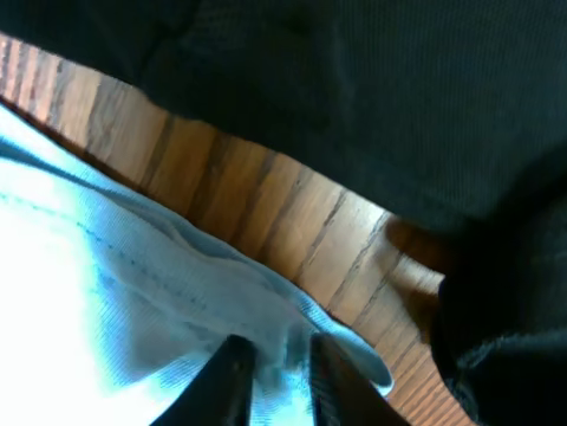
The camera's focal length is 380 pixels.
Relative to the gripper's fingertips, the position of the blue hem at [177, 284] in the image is higher.
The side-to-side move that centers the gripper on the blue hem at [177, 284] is 2 cm left.
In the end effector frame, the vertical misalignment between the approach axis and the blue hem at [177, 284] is 2 cm up.
